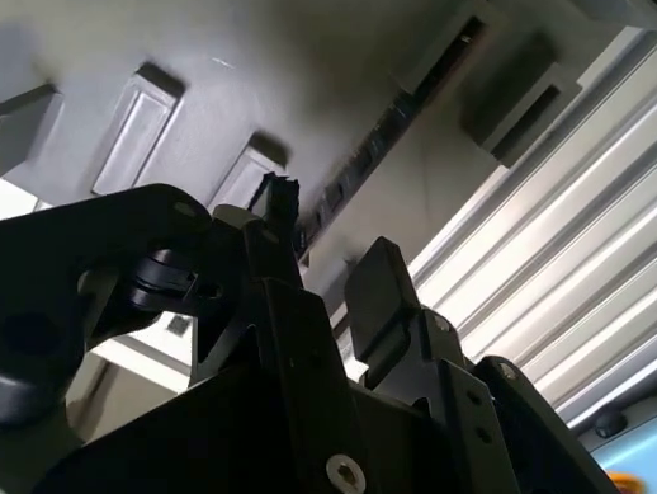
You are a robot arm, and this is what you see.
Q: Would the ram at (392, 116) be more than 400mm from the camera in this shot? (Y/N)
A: N
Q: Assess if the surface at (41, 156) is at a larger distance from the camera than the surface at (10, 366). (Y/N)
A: Y
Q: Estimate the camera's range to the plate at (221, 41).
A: Around 178mm
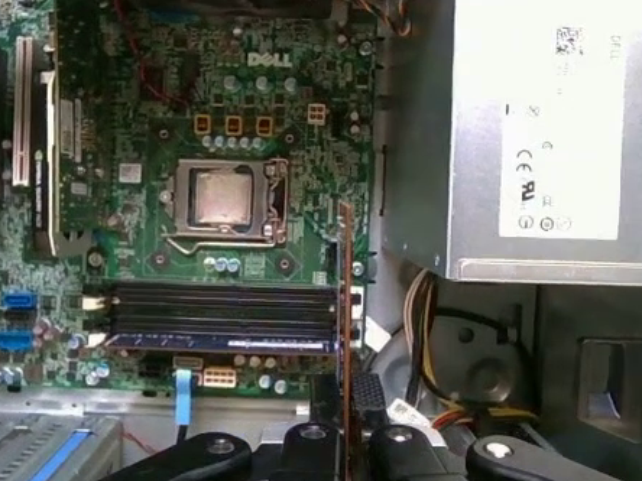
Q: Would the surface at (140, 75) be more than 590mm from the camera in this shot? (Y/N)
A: N
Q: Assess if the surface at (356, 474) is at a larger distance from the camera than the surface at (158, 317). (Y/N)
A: N
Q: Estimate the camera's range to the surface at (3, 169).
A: Around 328mm
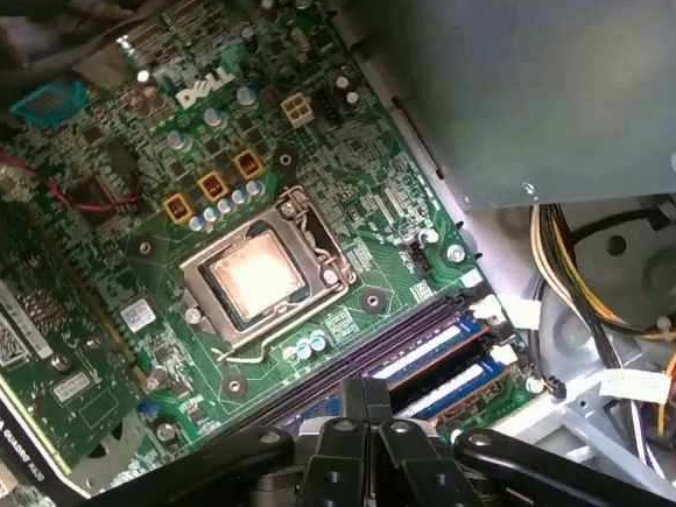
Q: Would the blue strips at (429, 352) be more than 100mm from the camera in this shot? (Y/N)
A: Y
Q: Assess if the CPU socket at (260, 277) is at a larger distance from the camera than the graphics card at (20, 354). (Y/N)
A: Y
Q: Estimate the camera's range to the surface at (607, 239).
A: Around 225mm
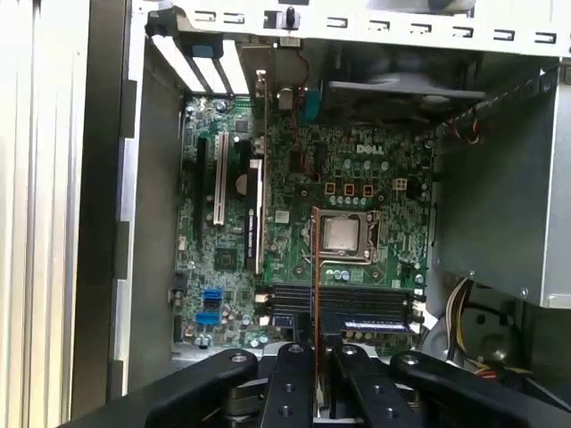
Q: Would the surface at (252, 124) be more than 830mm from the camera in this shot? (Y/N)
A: N
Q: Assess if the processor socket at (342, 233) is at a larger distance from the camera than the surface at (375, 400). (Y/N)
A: Y
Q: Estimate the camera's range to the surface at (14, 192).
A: Around 350mm
